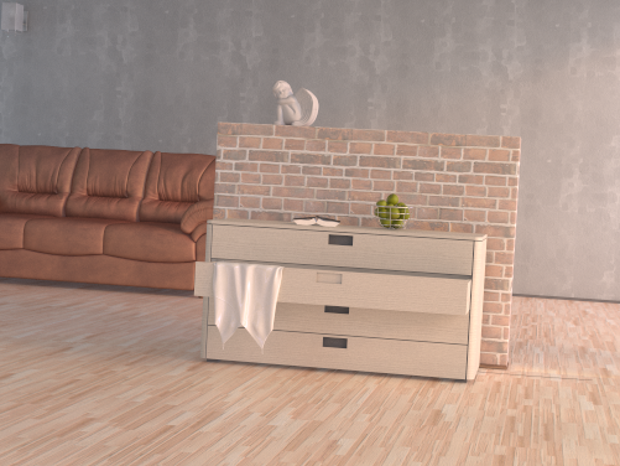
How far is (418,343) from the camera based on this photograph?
4.56m

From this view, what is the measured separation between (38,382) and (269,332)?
909mm

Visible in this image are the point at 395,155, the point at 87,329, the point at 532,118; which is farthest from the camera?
the point at 532,118

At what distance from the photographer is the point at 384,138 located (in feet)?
16.5

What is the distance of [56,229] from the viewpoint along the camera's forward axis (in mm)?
7415

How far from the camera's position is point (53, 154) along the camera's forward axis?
8267 millimetres

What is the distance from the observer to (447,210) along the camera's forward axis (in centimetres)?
497

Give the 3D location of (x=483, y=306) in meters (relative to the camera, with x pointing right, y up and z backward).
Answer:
(0.79, -0.33, -4.95)

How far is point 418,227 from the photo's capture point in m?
5.00

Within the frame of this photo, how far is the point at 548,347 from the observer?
5727mm

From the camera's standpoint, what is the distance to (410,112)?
8645 millimetres

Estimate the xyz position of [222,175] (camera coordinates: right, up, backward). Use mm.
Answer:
(-410, 271, -5192)

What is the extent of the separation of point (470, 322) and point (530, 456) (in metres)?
1.23

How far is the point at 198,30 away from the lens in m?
8.99

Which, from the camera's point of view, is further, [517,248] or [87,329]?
[517,248]

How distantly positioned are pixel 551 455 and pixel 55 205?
17.8 feet

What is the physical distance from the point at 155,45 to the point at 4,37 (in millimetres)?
1318

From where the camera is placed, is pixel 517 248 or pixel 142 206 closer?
pixel 142 206

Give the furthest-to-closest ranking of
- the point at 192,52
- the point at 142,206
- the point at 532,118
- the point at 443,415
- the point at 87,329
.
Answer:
1. the point at 192,52
2. the point at 532,118
3. the point at 142,206
4. the point at 87,329
5. the point at 443,415

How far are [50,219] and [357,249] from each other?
3.48 metres

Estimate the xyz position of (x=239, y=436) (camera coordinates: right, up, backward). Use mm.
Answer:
(-217, -631, -3428)

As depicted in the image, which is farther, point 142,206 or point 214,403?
point 142,206

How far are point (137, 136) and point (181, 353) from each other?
175 inches
